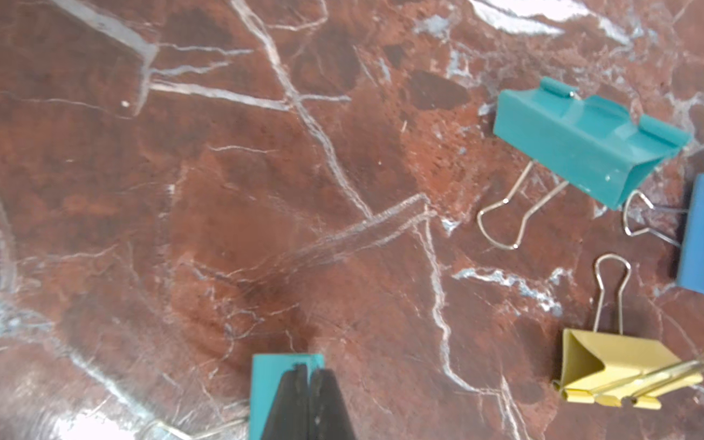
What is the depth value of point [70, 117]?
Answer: 11 centimeters
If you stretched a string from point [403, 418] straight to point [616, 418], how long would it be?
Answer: 11 centimeters
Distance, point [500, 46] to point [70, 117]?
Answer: 17 centimeters
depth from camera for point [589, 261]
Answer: 18 centimeters
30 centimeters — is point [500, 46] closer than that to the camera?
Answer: yes
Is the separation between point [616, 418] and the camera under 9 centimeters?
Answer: no
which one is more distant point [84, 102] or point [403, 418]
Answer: point [403, 418]
